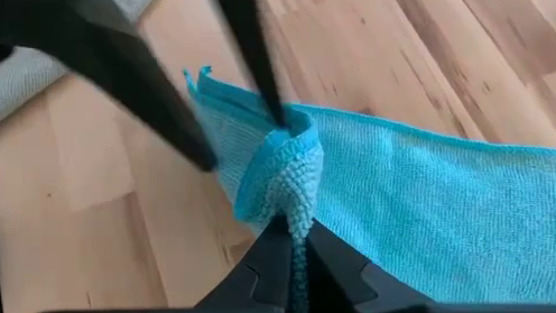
Q: Depth to the surface at (417, 28), please. Report lengths in cm. Round it. Reply in plain English.
A: About 27cm from the camera.
Q: How far away from the viewer does the surface at (456, 164) sit in cm? Round it. Reply in plain English.
A: Close to 23cm.
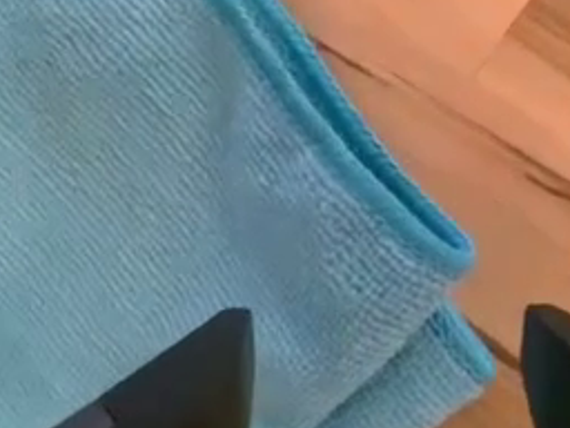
Q: Depth to the surface at (348, 39), please. Report lengths in cm. Round it. Reply in plain English.
A: About 16cm from the camera.
Q: How far away from the viewer does the surface at (337, 346) sit in cm? Round it. Reply in plain English.
A: Close to 15cm.
